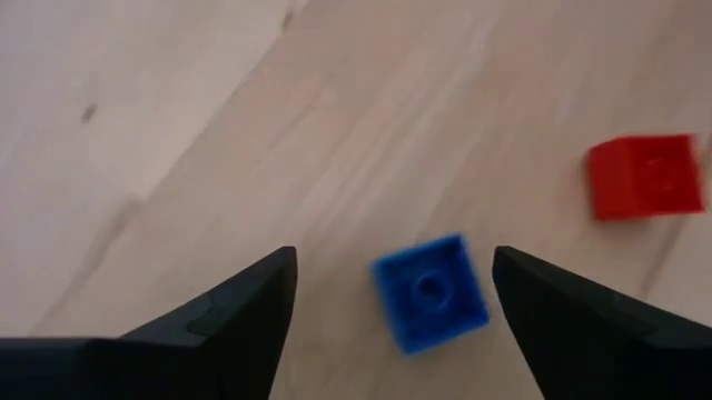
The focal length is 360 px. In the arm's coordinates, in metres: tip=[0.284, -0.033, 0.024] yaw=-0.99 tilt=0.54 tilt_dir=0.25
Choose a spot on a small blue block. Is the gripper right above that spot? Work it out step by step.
Small blue block: pixel (426, 281)
Where the gripper would land: (373, 265)
Offset right in the image: about 0.019 m
Offset up in the image: about -0.005 m
Image right, in the arm's axes = (cos(yaw), sin(yaw)) = (cos(-0.99), sin(-0.99)) = (0.549, -0.836)
Image up, in the arm's axes = (-sin(yaw), cos(yaw)) = (0.836, 0.549)
Move = offset right * image right + offset up * image up = 0.019 * (0.549, -0.836) + (-0.005) * (0.836, 0.549) = (0.006, -0.019) m
New position = tip + move = (0.284, -0.033) + (0.006, -0.019) = (0.290, -0.052) m
Distance to move = sqrt(0.006^2 + (-0.019)^2) = 0.01992 m
Lined up (within 0.02 m)? 0.01992 < 0.02, so yes
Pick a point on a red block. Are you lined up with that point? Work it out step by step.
Red block: pixel (643, 171)
Where the gripper would land: (373, 265)
Offset right in the image: about 0.106 m
Offset up in the image: about 0.037 m
Image right, in the arm's axes = (cos(yaw), sin(yaw)) = (cos(-0.99), sin(-0.99)) = (0.549, -0.836)
Image up, in the arm's axes = (-sin(yaw), cos(yaw)) = (0.836, 0.549)
Move = offset right * image right + offset up * image up = 0.106 * (0.549, -0.836) + 0.037 * (0.836, 0.549) = (0.089, -0.068) m
New position = tip + move = (0.284, -0.033) + (0.089, -0.068) = (0.373, -0.101) m
Distance to move = sqrt(0.089^2 + (-0.068)^2) = 0.112 m
Lined up (within 0.02 m)? 0.112 >= 0.02, so no
